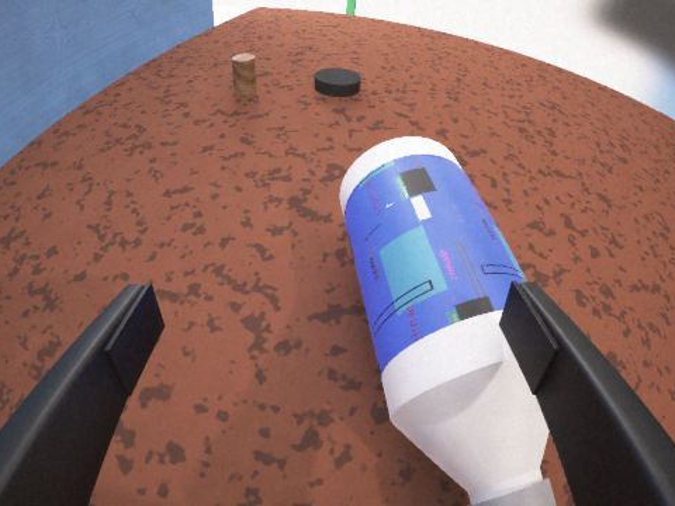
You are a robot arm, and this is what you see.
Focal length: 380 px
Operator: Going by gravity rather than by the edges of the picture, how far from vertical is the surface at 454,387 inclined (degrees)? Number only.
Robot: 41
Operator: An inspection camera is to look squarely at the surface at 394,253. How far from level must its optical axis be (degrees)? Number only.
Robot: 41
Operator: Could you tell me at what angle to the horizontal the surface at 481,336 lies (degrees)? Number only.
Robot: 18
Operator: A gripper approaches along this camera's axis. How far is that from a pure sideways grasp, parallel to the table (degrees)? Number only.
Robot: 48
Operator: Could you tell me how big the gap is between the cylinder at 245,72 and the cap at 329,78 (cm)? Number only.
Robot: 5.7
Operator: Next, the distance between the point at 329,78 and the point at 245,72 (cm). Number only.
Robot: 8.3
